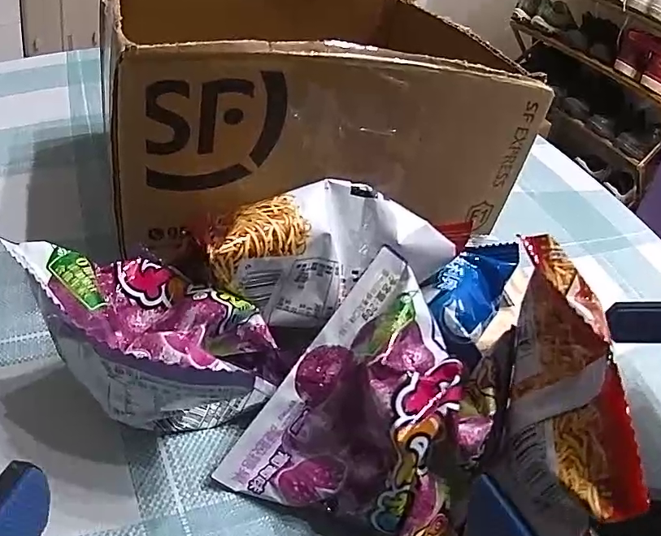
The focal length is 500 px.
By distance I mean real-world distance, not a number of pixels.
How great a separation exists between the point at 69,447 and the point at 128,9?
0.254m

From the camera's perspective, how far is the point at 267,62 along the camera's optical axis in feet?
0.563

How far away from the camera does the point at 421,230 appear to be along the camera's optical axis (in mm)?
177

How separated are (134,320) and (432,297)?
0.098m

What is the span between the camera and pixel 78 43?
1377 millimetres

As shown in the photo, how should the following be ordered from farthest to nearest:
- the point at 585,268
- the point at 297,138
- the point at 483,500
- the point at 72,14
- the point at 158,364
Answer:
1. the point at 72,14
2. the point at 585,268
3. the point at 297,138
4. the point at 158,364
5. the point at 483,500

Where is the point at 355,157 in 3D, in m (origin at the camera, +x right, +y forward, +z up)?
(0.012, 0.216, 0.049)

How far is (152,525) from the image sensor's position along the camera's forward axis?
0.434 ft

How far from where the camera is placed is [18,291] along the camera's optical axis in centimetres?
19.1

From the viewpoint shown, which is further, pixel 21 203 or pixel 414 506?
pixel 21 203

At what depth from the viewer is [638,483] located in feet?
0.323

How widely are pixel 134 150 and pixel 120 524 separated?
13.4 cm

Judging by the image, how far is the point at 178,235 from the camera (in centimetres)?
21.1

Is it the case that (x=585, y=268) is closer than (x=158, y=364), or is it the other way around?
(x=158, y=364)

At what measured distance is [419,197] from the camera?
0.248 metres

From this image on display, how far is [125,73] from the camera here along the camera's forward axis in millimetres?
154

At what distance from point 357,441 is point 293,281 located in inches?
2.34

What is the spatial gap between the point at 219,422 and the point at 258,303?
0.044 meters

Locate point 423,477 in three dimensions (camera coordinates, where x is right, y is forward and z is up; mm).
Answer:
(28, 130, -57)

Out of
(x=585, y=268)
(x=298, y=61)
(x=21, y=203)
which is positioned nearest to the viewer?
(x=298, y=61)

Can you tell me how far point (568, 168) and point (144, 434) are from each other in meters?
0.429

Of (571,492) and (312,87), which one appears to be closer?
(571,492)

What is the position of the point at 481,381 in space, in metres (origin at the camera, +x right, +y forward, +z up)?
(0.046, 0.144, -0.033)
